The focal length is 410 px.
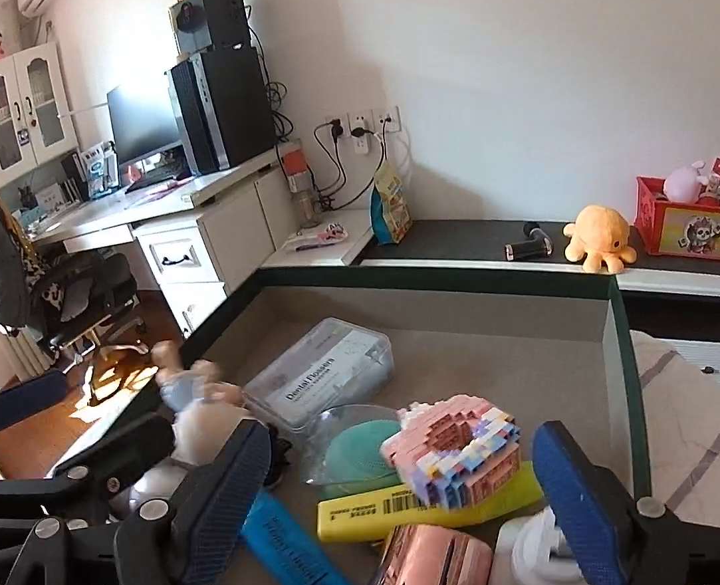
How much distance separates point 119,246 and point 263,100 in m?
1.34

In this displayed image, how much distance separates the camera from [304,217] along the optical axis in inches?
53.16

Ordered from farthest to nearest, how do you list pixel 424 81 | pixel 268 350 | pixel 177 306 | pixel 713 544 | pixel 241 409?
pixel 177 306, pixel 424 81, pixel 268 350, pixel 241 409, pixel 713 544

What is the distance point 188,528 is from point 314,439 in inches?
5.58

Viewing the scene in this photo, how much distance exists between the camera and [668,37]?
2.380 feet

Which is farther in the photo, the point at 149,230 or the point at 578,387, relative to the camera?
the point at 149,230

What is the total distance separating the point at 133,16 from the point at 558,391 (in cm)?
203.2

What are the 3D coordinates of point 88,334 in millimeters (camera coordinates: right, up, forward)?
(-1259, -165, 1585)

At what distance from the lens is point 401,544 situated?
135 millimetres

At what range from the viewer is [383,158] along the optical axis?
1258 millimetres

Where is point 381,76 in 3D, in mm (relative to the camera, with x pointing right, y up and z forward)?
(52, 665, 1138)

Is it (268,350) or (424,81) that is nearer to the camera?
(268,350)

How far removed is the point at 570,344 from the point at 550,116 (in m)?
1.01

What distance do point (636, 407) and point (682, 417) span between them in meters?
0.08

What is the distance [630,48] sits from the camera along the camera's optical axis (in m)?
0.80

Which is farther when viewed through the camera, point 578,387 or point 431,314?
point 431,314

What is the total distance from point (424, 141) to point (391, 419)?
1.14m

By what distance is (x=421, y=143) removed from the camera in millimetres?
1204

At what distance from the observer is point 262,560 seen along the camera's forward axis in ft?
0.51

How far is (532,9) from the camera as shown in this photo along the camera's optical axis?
0.86m

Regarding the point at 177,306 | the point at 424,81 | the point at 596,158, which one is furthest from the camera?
the point at 177,306

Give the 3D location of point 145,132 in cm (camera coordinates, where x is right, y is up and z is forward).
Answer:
(-86.1, 64.1, 138.2)

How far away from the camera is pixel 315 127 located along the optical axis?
4.281 ft
